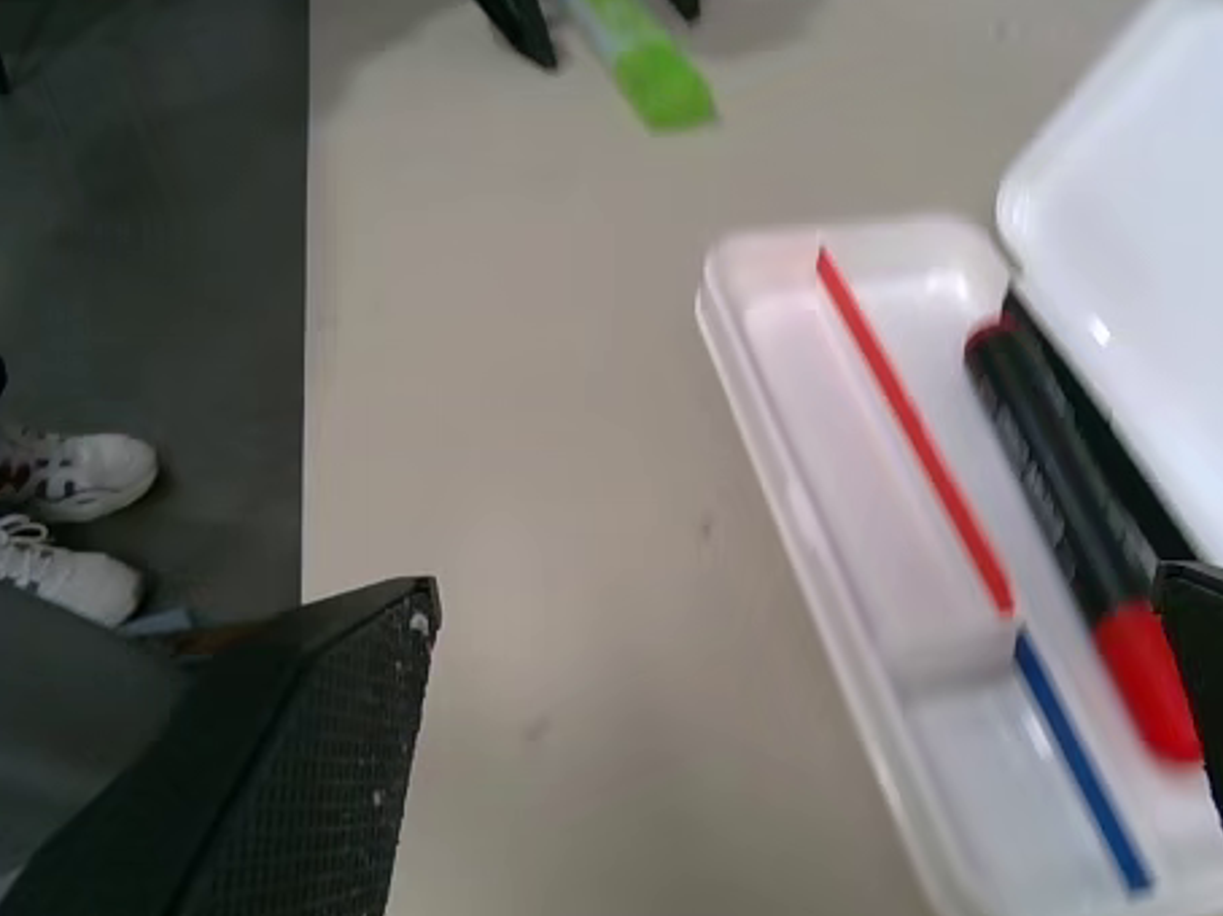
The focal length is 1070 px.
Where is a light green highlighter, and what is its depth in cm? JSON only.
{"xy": [666, 92], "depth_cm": 36.8}
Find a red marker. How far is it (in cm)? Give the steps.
Pixel: (1103, 559)
Endpoints: (1056, 561), (1132, 525)
Size in pixels = √((1132 - 1056)² + (561 - 525)²) = 84 px
True size ≈ 2.0 cm
Distance = focal length × true size / size in pixels = 1070 × 2.0 / 84 = 25.5 cm
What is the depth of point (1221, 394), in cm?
25.5
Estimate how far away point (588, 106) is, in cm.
37.0
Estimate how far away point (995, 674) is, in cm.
24.6
